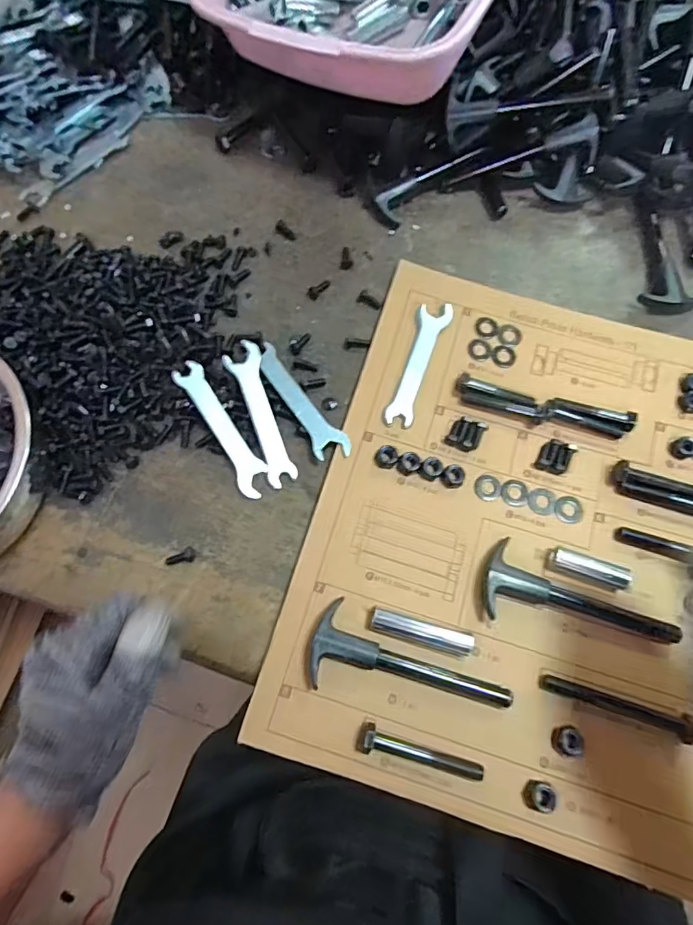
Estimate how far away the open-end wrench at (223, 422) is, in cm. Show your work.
Edges: (185, 372), (261, 497)
Real size across the view: about 10.9 cm
Size in the image = sqrt((261 - 185)^2 + (497 - 372)^2) = 146 px
Focal length: about 510 px
Depth = focal length * real size / size in the image = 510 * 10.9 / 146 = 38.1 cm
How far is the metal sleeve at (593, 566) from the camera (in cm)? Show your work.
Edges: (546, 555), (631, 583)
Real size across the view: about 6.1 cm
Size in the image = sqrt((631 - 546)^2 + (583 - 555)^2) = 89 px
Depth = focal length * real size / size in the image = 510 * 6.1 / 89 = 35.0 cm
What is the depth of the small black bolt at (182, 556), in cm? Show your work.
Edges: (166, 565), (196, 551)
Real size across the view: about 2.3 cm
Size in the image = sqrt((196 - 166)^2 + (565 - 551)^2) = 33 px
Depth = focal length * real size / size in the image = 510 * 2.3 / 33 = 35.5 cm
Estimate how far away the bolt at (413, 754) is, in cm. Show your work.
Edges: (358, 733), (481, 781)
Real size across the view: about 8.0 cm
Size in the image = sqrt((481 - 358)^2 + (781 - 733)^2) = 132 px
Depth = focal length * real size / size in the image = 510 * 8.0 / 132 = 30.9 cm
